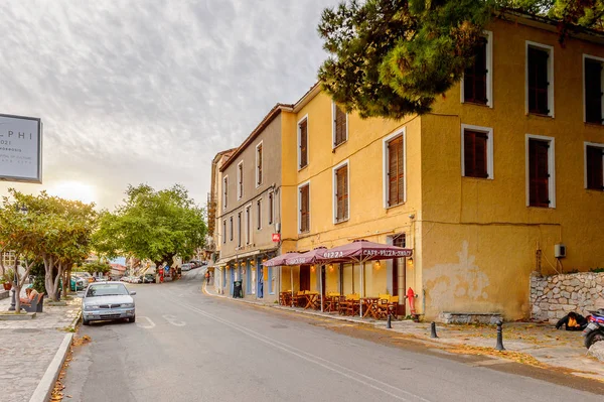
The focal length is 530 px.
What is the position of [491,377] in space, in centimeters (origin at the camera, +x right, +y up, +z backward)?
(314, -292, -879)

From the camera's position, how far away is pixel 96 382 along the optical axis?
863 centimetres

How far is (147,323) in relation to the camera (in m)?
17.5

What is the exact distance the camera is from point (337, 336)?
47.3 ft

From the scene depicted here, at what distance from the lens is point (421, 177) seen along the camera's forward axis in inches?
712

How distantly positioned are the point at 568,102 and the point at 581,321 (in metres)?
8.99

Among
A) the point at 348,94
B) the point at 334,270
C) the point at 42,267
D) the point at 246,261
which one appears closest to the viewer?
the point at 348,94

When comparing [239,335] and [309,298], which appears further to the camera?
[309,298]

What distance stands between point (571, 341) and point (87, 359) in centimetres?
1155

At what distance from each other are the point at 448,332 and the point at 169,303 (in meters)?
17.9

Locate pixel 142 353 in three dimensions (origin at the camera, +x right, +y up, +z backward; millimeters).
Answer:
(-3429, -3266, -11398)

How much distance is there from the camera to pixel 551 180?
786 inches

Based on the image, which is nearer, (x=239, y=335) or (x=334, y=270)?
(x=239, y=335)

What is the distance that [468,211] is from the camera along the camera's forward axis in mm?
18578

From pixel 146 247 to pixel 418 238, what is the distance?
2218 inches

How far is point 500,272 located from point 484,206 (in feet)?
7.92

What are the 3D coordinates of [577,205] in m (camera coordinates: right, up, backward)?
(10.50, -0.15, -20.23)

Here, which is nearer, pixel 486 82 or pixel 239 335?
pixel 239 335

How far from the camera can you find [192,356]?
10773mm

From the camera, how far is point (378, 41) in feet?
43.3

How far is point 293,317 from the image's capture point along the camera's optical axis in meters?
21.0

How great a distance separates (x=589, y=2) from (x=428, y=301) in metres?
10.0

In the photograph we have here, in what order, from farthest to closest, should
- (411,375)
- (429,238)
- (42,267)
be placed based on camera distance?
1. (42,267)
2. (429,238)
3. (411,375)
